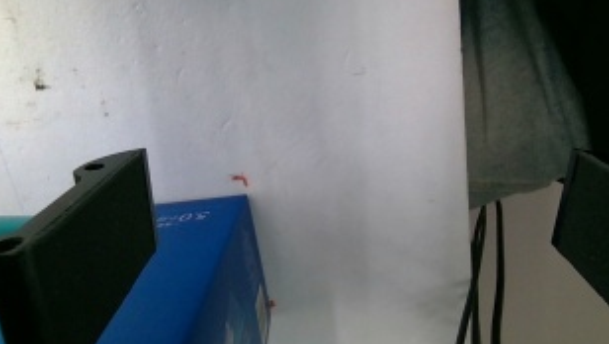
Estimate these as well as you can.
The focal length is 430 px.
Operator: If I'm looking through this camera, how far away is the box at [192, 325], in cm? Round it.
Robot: Maybe 17 centimeters.
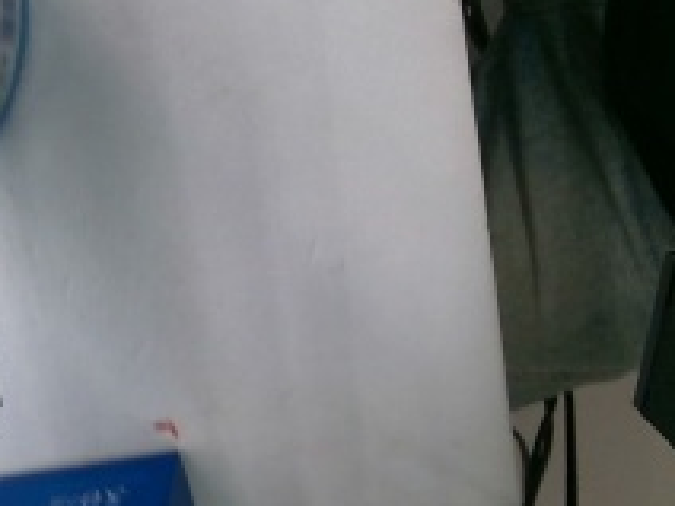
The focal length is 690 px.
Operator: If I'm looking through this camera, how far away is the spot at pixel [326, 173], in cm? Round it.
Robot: Maybe 27 centimeters.
